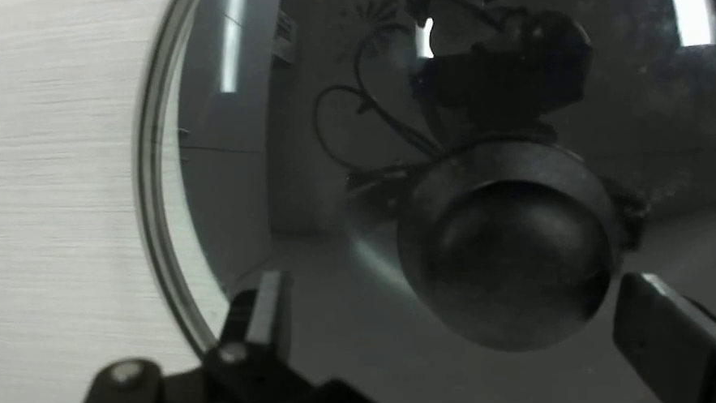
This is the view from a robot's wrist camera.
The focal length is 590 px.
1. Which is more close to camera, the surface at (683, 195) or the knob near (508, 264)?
the knob near (508, 264)
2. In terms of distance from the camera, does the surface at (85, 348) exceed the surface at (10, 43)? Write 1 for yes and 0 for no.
1
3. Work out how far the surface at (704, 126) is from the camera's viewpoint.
around 10.7 in
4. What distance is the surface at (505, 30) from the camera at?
around 11.0 in
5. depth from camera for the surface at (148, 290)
around 15.3 in
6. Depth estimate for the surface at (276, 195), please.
around 13.0 in
